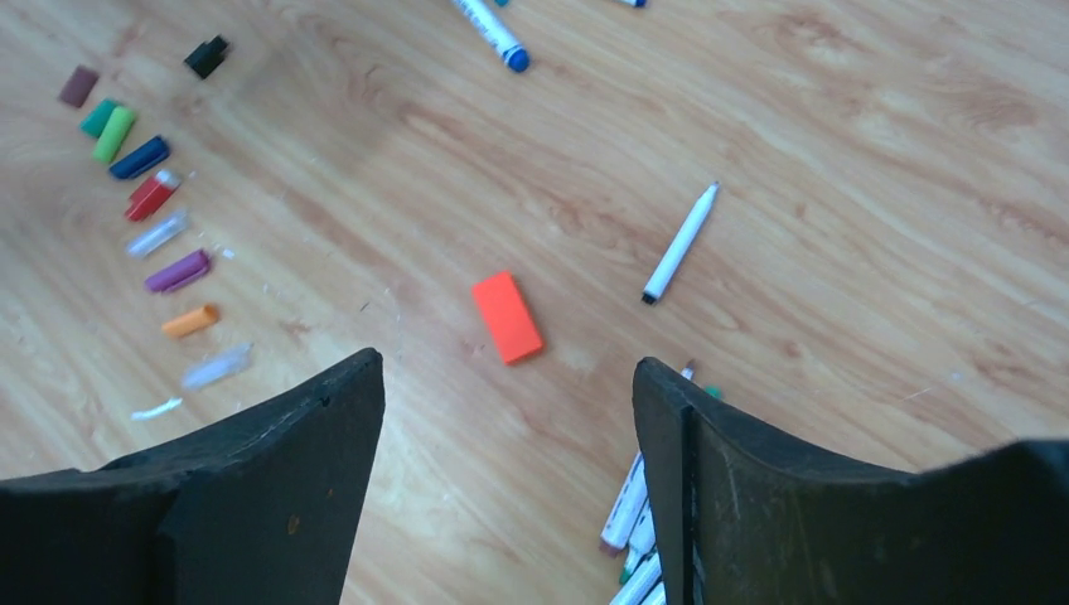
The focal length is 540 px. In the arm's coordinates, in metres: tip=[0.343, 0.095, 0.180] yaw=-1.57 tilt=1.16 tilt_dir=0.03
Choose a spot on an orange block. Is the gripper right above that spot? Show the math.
Orange block: pixel (499, 299)
Going straight down, the gripper lands at: (546, 410)
Gap right in the image: about -0.026 m
Gap up in the image: about 0.062 m
Image right, in the arm's axes = (cos(yaw), sin(yaw)) = (cos(-1.57), sin(-1.57)) = (0.001, -1.000)
Image up, in the arm's axes = (-sin(yaw), cos(yaw)) = (1.000, 0.001)
Move = gap right * image right + gap up * image up = -0.026 * (0.001, -1.000) + 0.062 * (1.000, 0.001) = (0.062, 0.026) m
New position = tip + move = (0.343, 0.095) + (0.062, 0.026) = (0.405, 0.121) m
Length of the move = sqrt(0.062^2 + 0.026^2) = 0.067 m
Lined up (within 0.02 m)? 0.067 >= 0.02, so no
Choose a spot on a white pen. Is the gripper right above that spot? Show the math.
White pen: pixel (702, 207)
Going straight down, the gripper lands at: (546, 410)
Gap right in the image: about 0.094 m
Gap up in the image: about 0.115 m
Image right, in the arm's axes = (cos(yaw), sin(yaw)) = (cos(-1.57), sin(-1.57)) = (0.001, -1.000)
Image up, in the arm's axes = (-sin(yaw), cos(yaw)) = (1.000, 0.001)
Move = gap right * image right + gap up * image up = 0.094 * (0.001, -1.000) + 0.115 * (1.000, 0.001) = (0.115, -0.094) m
New position = tip + move = (0.343, 0.095) + (0.115, -0.094) = (0.458, 0.001) m
Length of the move = sqrt(0.115^2 + (-0.094)^2) = 0.149 m
Lined up (within 0.02 m)? 0.149 >= 0.02, so no
